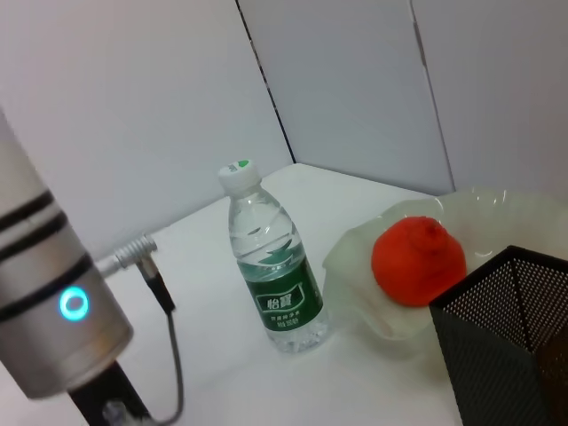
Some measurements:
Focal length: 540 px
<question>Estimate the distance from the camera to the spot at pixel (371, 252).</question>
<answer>530 mm</answer>
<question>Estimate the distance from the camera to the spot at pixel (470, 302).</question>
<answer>324 mm</answer>
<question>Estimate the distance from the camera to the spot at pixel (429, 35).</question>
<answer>575 mm</answer>
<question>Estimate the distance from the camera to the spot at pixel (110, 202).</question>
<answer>888 mm</answer>
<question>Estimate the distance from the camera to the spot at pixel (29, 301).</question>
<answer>262 mm</answer>
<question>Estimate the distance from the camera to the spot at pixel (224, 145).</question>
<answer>950 mm</answer>
